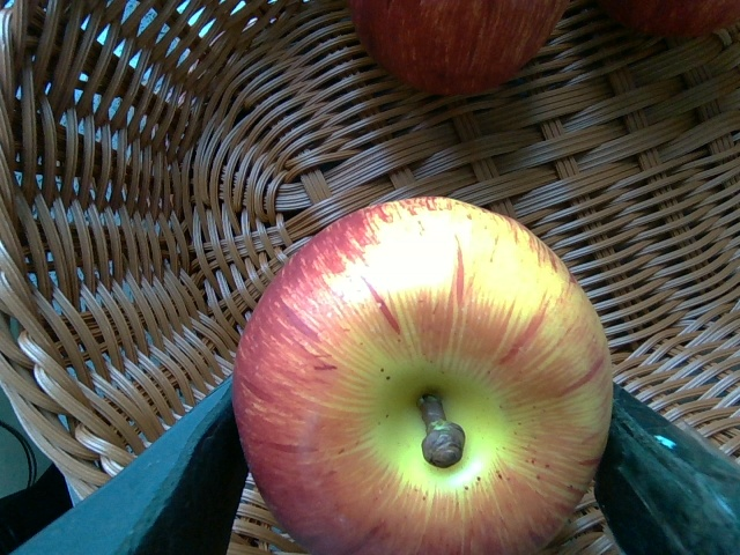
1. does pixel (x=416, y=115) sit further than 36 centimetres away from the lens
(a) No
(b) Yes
(a)
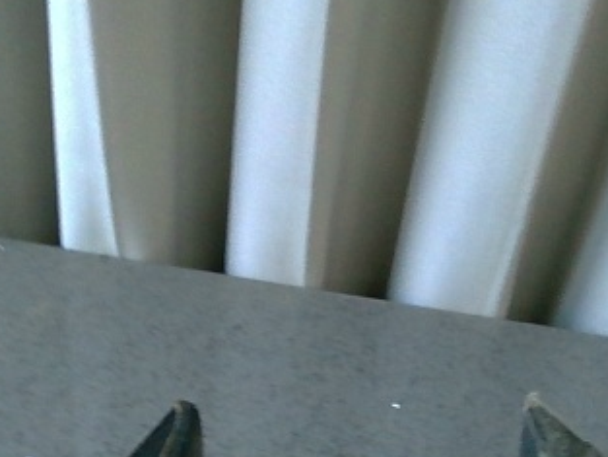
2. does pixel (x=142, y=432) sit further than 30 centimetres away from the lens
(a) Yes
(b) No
(a)
